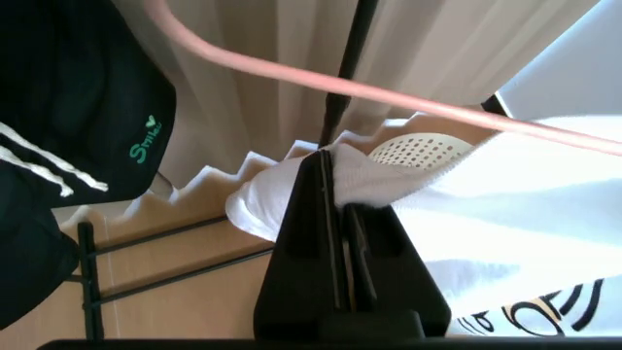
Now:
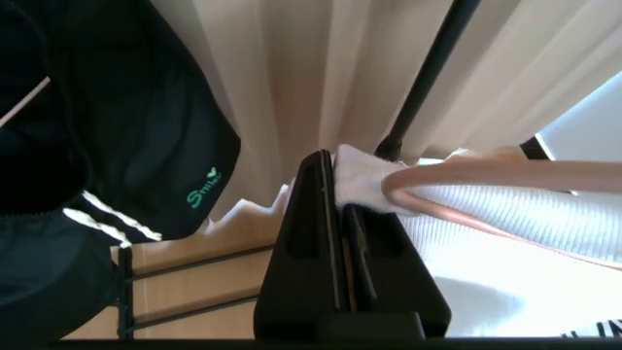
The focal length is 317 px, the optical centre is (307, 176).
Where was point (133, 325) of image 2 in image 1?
[100, 299]
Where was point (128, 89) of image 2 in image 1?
[42, 19]
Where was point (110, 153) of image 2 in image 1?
[26, 90]
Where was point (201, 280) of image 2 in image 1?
[169, 250]
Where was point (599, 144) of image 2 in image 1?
[551, 100]
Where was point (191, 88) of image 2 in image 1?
[125, 28]
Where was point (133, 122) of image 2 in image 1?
[54, 58]
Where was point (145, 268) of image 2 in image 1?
[108, 242]
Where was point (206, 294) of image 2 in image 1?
[174, 263]
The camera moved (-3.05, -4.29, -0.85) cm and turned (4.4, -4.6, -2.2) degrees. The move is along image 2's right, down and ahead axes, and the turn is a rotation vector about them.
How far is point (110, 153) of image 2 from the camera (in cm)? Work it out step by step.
Match in image 1: (26, 90)
Lens distortion: small
Without the rotation = (26, 90) rotated by (-4.4, 4.6, 2.2) degrees = (76, 111)
Shift in y = 111 - 153 = -42 px
Pixels from centre = 111 - 176 = -65 px
Depth = (focal length * move down - pixels from centre * move ahead) / shift = (317 * (-4.29) - (-65) * (-0.85)) / (-42) = (-1359.93 - 55.25) / (-42) = -1415.18 / (-42) = 33.7 cm
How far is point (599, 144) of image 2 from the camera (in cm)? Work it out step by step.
Match in image 1: (551, 100)
Lens distortion: small
Without the rotation = (551, 100) rotated by (-4.4, 4.6, 2.2) degrees = (593, 131)
Shift in y = 131 - 144 = -13 px
Pixels from centre = 131 - 176 = -45 px
Depth = (focal length * move down - pixels from centre * move ahead) / shift = (317 * (-4.29) - (-45) * (-0.85)) / (-13) = (-1359.93 - 38.25) / (-13) = -1398.18 / (-13) = 107.6 cm
